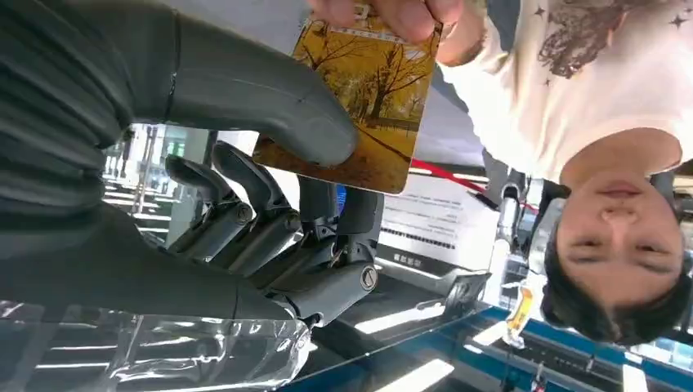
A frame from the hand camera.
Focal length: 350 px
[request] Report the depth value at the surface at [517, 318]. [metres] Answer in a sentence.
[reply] In this image, the depth of the surface at [517, 318] is roughly 1.56 metres.
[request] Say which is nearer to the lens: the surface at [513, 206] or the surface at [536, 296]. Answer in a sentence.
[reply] Measured from the camera, the closer of the surface at [513, 206] and the surface at [536, 296] is the surface at [536, 296].
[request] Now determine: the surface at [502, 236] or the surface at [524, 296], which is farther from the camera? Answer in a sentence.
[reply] Depth comparison of the surface at [502, 236] and the surface at [524, 296]: the farther is the surface at [502, 236].
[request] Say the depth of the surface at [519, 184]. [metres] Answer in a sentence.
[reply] The surface at [519, 184] sits 1.78 metres from the camera.
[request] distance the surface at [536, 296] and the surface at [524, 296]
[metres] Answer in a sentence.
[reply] The direct distance between the surface at [536, 296] and the surface at [524, 296] works out to 0.05 metres.
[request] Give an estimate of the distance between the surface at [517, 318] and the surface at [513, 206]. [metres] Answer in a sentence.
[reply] The straight-line distance between the surface at [517, 318] and the surface at [513, 206] is 0.55 metres.
